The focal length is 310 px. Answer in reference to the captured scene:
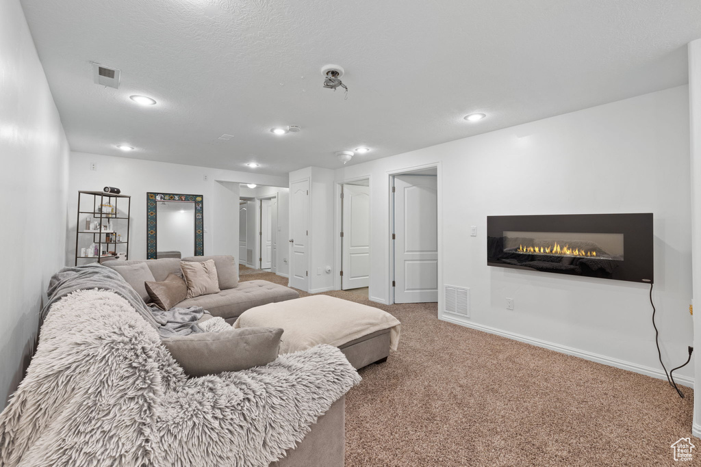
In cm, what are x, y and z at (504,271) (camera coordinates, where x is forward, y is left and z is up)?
(352, -172, -42)

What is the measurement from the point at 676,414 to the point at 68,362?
3.26m

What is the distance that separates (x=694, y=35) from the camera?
183cm

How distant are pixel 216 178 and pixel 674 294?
6236 mm

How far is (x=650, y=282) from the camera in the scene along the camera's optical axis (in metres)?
2.50

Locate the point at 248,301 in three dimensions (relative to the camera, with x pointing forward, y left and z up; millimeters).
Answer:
(3441, 1112, -742)

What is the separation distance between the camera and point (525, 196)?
332 cm

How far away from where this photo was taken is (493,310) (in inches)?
142

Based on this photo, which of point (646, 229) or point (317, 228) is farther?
point (317, 228)

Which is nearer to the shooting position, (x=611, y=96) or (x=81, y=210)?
(x=611, y=96)

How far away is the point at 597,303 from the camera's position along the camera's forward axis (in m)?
2.85

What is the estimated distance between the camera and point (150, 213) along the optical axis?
5152 mm

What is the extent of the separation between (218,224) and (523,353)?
16.9 ft

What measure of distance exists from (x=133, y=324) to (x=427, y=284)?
14.3 ft

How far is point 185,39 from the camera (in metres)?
1.87

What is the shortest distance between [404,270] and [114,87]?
404 centimetres

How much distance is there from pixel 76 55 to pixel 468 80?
271cm

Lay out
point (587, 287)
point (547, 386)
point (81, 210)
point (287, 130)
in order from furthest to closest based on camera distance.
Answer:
point (81, 210) > point (287, 130) > point (587, 287) > point (547, 386)

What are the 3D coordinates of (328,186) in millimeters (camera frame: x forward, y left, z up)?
(5863, 415, 881)

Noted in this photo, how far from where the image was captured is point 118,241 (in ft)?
15.5

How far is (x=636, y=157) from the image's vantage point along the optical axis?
8.66 ft

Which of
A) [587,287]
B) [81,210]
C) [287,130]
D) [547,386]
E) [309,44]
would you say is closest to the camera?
[309,44]

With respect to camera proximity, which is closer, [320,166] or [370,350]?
[370,350]
